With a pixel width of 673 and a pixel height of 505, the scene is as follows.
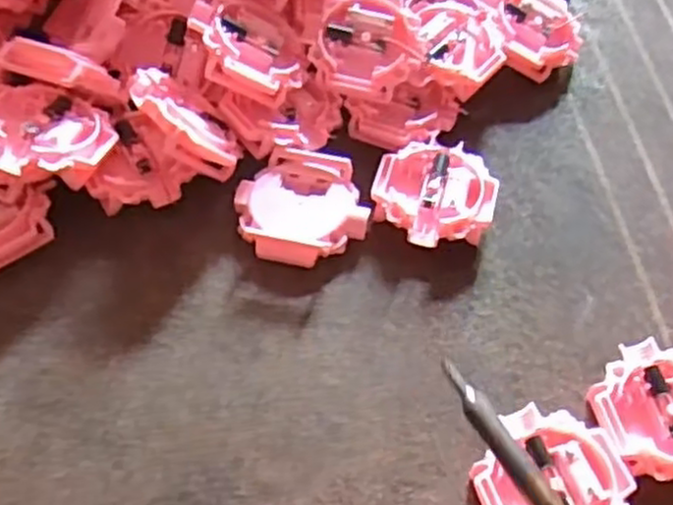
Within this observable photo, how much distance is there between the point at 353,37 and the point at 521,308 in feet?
0.471

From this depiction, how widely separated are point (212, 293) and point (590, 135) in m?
0.196

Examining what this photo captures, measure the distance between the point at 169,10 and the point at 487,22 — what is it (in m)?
0.153

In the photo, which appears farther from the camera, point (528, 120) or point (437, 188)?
point (528, 120)

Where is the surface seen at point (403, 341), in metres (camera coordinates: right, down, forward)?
(0.027, 0.035, 0.296)

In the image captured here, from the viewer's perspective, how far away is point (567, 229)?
328 mm

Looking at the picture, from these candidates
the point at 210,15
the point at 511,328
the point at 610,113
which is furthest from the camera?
the point at 610,113

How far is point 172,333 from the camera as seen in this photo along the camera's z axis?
301 millimetres

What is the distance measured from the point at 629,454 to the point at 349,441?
10.2 cm

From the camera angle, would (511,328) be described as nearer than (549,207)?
Yes

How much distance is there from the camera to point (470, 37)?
36.6 centimetres

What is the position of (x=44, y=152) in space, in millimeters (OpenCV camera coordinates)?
(-113, -39, 304)

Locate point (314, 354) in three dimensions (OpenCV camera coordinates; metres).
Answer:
(-0.008, 0.040, 0.294)

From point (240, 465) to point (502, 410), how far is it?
99 mm

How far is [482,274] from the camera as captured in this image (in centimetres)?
31.6

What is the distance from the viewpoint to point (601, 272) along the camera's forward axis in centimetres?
31.8

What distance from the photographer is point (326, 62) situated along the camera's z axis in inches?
13.49

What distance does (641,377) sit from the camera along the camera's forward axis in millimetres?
276

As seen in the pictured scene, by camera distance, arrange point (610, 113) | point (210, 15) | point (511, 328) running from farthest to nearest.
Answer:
point (610, 113) → point (210, 15) → point (511, 328)

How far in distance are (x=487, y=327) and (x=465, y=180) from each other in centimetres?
6.6

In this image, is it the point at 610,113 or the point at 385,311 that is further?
the point at 610,113

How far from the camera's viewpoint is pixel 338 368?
0.291 metres

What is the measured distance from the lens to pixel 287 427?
0.279 metres
